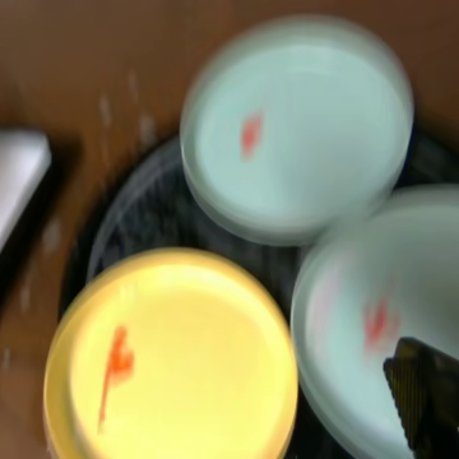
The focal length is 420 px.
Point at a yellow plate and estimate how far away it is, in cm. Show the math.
Pixel: (171, 370)
Edges: (50, 353), (293, 353)
Apparent size = 293 - 50 = 243 px
Real size ≈ 18.7 cm
Distance = focal length · real size / apparent size = 420 · 18.7 / 243 = 32.3 cm
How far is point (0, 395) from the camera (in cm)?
37.0
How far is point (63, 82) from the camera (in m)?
0.512
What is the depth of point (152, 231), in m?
0.389
